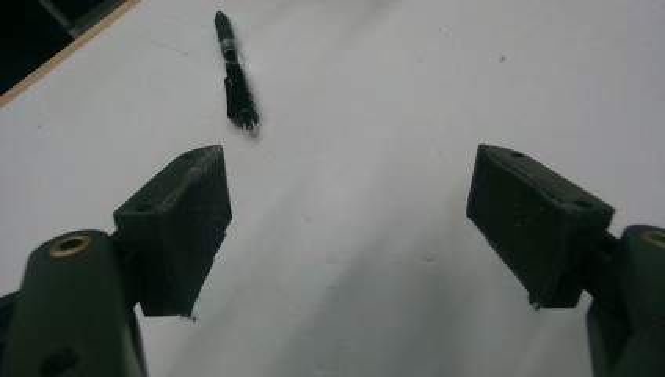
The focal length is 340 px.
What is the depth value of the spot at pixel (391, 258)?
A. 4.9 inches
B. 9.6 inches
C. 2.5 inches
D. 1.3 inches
A
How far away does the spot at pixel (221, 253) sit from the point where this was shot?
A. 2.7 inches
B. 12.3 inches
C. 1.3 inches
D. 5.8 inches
D
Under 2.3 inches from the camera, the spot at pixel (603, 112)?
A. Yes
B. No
B
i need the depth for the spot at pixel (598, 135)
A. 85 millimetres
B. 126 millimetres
B
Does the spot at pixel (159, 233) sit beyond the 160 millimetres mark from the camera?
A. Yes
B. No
B
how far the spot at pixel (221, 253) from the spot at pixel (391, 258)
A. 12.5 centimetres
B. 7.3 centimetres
B
